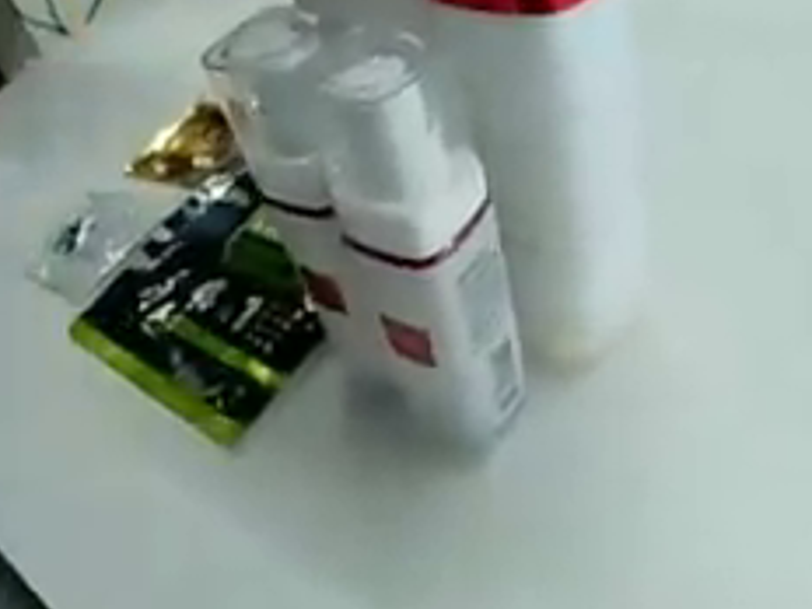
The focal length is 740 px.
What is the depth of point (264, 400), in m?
0.247
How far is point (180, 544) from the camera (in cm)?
22.3
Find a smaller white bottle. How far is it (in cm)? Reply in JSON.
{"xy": [407, 180], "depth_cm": 14.2}
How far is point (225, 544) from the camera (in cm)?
21.9
